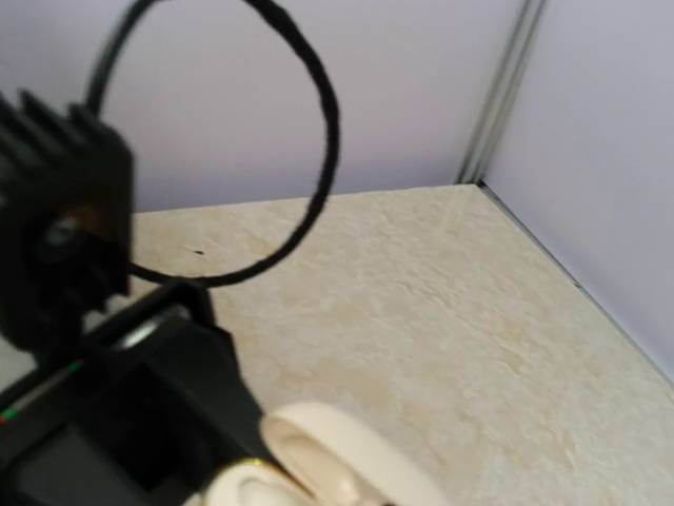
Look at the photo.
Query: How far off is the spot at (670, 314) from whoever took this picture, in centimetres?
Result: about 62.0 cm
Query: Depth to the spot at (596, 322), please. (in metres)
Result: about 0.659 m
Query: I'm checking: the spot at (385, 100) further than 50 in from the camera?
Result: no
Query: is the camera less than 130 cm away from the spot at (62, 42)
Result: yes
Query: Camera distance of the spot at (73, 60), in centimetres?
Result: about 53.6 cm
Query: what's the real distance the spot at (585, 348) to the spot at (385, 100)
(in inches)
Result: about 17.1 in
